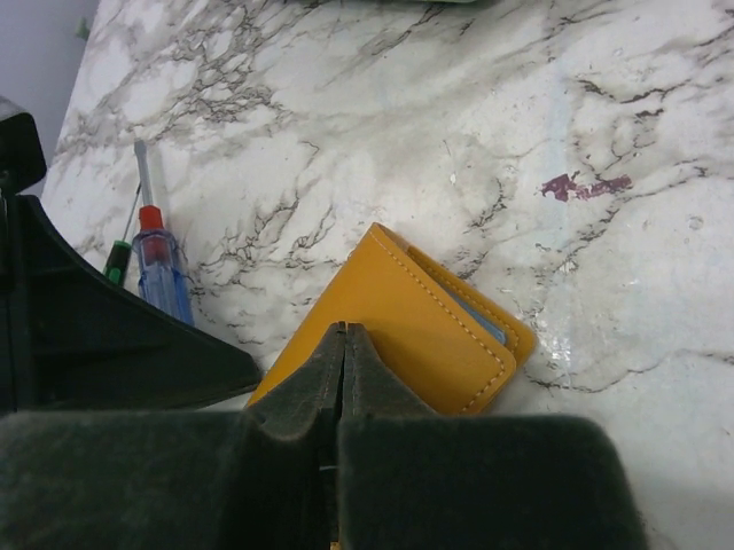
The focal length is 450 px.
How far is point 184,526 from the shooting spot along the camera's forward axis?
0.029m

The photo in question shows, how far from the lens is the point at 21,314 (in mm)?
159

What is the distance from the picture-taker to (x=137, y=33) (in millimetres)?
416

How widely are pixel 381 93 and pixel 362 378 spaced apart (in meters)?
0.150

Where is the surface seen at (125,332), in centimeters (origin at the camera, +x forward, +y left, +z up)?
(17.7, 9.7, -2.2)

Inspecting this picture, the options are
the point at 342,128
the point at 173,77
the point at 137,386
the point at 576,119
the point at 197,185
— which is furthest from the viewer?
the point at 173,77

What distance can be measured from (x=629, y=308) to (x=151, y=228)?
24.9 centimetres

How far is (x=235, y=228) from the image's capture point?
0.241 meters

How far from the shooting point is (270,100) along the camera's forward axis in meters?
0.255

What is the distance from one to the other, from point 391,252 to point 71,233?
1.184 ft

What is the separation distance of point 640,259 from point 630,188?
0.022 meters

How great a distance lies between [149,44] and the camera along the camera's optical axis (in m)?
0.390

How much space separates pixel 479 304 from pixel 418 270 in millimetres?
28

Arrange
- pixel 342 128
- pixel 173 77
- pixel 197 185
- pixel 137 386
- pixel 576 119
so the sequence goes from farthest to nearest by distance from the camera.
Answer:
1. pixel 173 77
2. pixel 197 185
3. pixel 342 128
4. pixel 137 386
5. pixel 576 119

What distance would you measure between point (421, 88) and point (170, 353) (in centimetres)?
15.1

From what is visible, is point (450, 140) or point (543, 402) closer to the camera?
point (543, 402)

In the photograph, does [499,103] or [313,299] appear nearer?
[499,103]

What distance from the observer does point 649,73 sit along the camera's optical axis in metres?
0.137

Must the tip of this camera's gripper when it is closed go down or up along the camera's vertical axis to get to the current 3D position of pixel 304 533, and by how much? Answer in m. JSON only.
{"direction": "down", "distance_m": 0.017}

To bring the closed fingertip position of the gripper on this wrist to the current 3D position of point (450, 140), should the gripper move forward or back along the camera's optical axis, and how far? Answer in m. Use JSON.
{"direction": "forward", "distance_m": 0.025}

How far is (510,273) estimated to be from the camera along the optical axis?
0.147 metres

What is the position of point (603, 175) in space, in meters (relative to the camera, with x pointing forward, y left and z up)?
(0.138, -0.072, 0.032)

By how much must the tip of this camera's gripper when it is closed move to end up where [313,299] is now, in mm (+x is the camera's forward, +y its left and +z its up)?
(45, 19, 10)

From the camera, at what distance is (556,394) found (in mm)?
130

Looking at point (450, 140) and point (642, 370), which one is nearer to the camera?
point (642, 370)

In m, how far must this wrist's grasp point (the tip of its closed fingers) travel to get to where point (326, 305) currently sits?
0.015

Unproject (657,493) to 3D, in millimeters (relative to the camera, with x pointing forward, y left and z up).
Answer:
(111, -72, -54)
